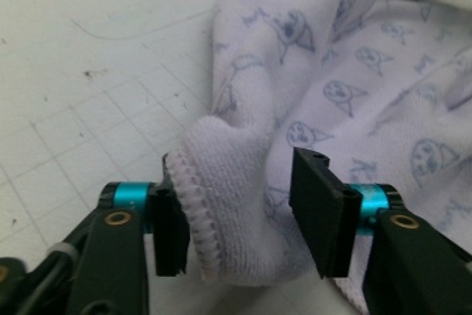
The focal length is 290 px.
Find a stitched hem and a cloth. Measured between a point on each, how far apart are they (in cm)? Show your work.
Stitched hem: at (190, 192), depth ~ 7.7 cm
Cloth: at (353, 79), depth ~ 18.6 cm
Difference across the image ~ 11.5 cm
Depth difference = 18.6 - 7.7 = 10.9 cm
Straight-line distance = sqrt(difference across the image**2 + depth difference**2) = sqrt(11.5**2 + 10.9**2) = 15.8 cm
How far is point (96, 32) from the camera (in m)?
0.185
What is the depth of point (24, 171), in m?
0.126
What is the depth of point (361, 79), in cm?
18.7
